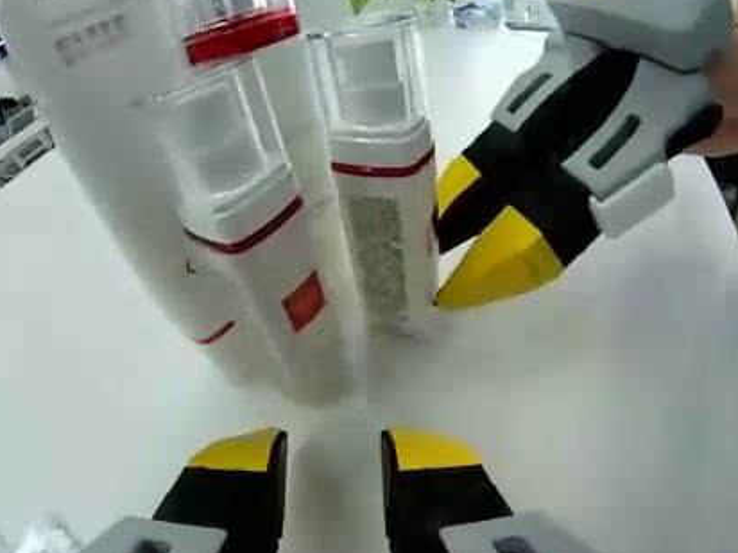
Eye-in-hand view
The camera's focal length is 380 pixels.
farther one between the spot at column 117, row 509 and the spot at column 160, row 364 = the spot at column 160, row 364
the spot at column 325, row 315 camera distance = 12 cm
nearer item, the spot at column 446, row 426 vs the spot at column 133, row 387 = the spot at column 446, row 426
